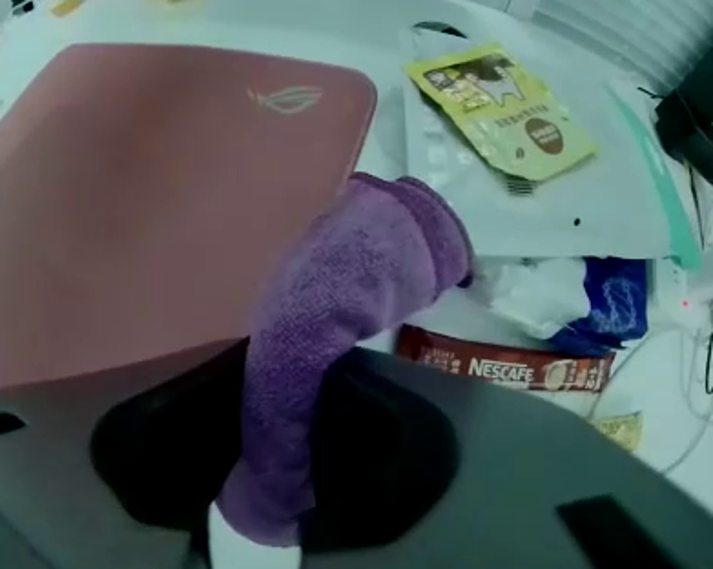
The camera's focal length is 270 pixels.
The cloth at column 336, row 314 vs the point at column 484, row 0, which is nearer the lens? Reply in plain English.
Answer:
In the depth comparison of the cloth at column 336, row 314 and the point at column 484, row 0, the closer one is the cloth at column 336, row 314.
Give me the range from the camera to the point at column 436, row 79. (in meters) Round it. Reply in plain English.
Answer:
The range from the camera to the point at column 436, row 79 is 0.13 m.
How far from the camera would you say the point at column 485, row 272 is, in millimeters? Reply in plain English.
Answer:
The distance from the camera to the point at column 485, row 272 is 136 mm.
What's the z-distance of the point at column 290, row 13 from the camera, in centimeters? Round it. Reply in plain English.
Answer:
From the lens, the point at column 290, row 13 is about 19 cm away.
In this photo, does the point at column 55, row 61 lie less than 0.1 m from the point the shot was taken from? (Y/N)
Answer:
N
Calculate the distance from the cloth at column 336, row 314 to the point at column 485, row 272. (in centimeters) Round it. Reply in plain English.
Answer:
The straight-line distance between the cloth at column 336, row 314 and the point at column 485, row 272 is 8 cm.
